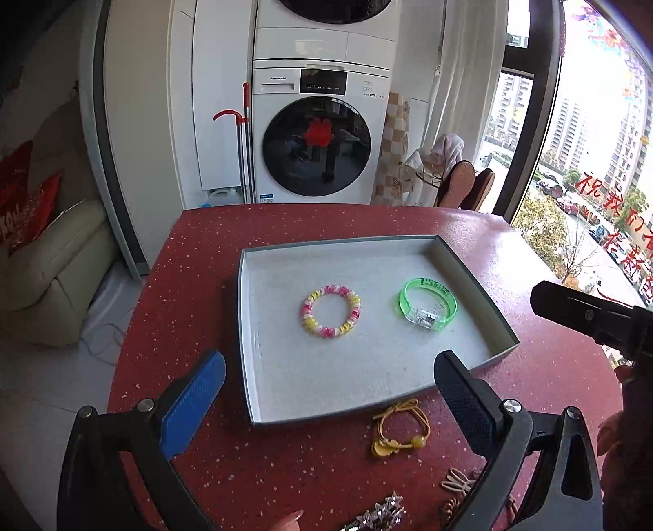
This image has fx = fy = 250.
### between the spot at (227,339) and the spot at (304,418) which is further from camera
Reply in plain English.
Of the spot at (227,339) and the spot at (304,418), the one sitting further away is the spot at (227,339).

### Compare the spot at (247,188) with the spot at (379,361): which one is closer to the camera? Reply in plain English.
From the camera's viewpoint, the closer of the spot at (247,188) and the spot at (379,361) is the spot at (379,361).

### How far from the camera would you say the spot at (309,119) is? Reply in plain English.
Relative to the camera, the spot at (309,119) sits at a depth of 92.1 cm.

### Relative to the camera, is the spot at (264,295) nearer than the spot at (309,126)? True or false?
true

